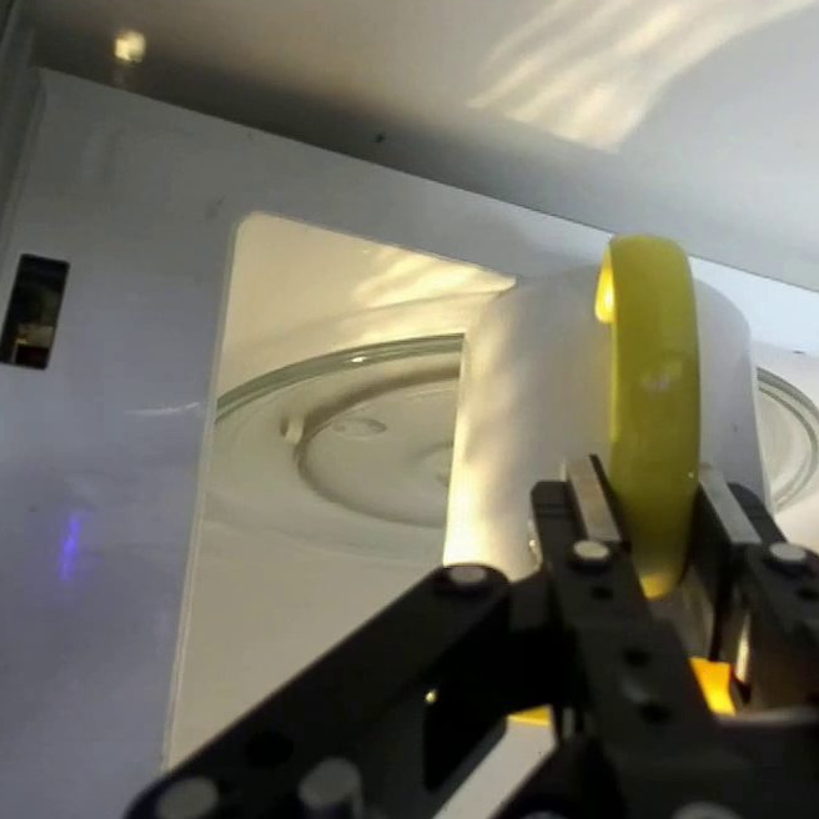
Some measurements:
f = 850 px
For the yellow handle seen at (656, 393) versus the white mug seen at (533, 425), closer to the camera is the yellow handle.
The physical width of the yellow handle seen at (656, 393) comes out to 1.7 cm.
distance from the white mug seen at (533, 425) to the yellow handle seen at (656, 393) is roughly 3.2 cm
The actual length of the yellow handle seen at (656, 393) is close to 7.3 cm.
